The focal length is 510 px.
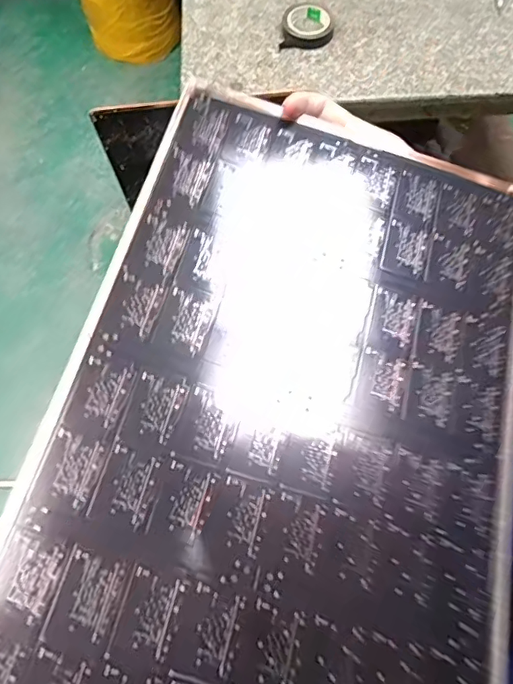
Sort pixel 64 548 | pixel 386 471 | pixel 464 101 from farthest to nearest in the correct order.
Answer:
1. pixel 464 101
2. pixel 386 471
3. pixel 64 548

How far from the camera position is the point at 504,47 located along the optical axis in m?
0.57

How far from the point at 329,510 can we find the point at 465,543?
0.07 meters

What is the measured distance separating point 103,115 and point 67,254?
578 millimetres

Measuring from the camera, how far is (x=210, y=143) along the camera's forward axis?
0.31 metres

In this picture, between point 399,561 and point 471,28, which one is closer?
point 399,561

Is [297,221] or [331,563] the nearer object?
[331,563]

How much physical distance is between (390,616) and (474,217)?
23.7cm

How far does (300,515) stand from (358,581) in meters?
0.04

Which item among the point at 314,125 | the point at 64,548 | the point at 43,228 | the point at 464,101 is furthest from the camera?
the point at 43,228

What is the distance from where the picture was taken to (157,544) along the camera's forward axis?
0.869 ft

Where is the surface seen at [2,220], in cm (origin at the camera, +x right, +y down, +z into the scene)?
(-53.6, -26.1, 107.9)

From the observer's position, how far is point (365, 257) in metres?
0.31

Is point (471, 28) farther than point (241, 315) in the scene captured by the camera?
Yes

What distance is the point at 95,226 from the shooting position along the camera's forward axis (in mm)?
1089

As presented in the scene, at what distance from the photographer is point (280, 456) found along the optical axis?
28.2 centimetres

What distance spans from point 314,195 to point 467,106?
378mm

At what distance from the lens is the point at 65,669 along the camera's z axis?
0.25m

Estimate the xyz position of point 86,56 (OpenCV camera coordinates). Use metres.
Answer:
(-0.452, -0.757, 1.288)

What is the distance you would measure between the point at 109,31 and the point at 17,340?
73.5 cm

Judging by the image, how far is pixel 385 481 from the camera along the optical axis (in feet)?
0.94

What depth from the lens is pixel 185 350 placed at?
0.29 metres

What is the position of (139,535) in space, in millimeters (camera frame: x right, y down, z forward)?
(-56, 91, 265)
